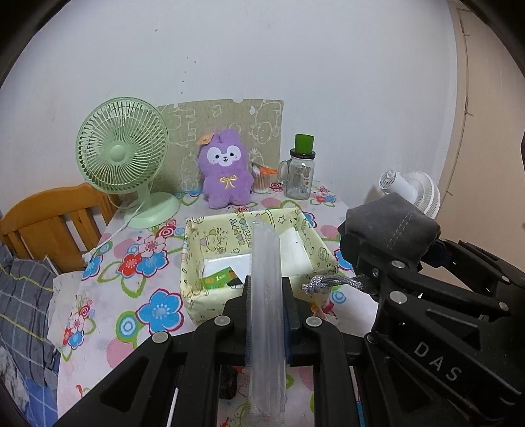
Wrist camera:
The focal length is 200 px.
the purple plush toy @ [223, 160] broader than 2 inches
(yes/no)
yes

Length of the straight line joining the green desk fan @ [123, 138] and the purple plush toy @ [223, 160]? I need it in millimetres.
267 millimetres

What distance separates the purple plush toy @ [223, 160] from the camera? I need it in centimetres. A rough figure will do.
50 centimetres

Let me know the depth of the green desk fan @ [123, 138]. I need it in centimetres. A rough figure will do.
29 centimetres

